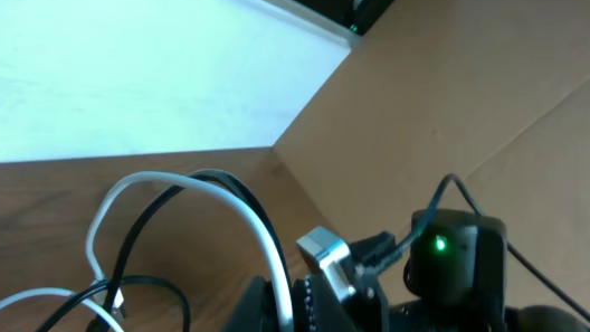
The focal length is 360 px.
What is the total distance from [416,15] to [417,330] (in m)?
0.762

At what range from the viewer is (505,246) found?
264mm

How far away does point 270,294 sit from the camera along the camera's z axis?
8.5cm

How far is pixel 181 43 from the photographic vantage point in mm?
562

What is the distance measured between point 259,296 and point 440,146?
824 millimetres

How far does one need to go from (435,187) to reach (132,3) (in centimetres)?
70.2

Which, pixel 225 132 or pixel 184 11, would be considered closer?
pixel 184 11

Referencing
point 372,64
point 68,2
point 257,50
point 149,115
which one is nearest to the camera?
point 68,2

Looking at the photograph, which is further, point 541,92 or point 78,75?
point 541,92

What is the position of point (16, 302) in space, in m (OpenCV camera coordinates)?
(-0.332, 0.162, 0.421)

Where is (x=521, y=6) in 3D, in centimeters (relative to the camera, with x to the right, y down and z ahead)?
(45.2, -32.0, 72.7)

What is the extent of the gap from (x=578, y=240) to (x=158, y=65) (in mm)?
834

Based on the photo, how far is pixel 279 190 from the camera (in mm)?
950

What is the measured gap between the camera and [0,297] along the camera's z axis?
413 millimetres

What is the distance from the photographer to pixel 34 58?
435 mm

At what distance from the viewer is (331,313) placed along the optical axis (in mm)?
72

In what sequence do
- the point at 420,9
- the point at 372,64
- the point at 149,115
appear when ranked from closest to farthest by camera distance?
the point at 149,115
the point at 420,9
the point at 372,64

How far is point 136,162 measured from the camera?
69.7 cm

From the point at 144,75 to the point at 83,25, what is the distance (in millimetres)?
132

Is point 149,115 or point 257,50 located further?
point 257,50

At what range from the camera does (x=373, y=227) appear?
92.8cm

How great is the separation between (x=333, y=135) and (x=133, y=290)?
2.025 feet

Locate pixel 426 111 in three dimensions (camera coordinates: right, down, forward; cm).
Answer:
(30.1, -12.6, 83.8)
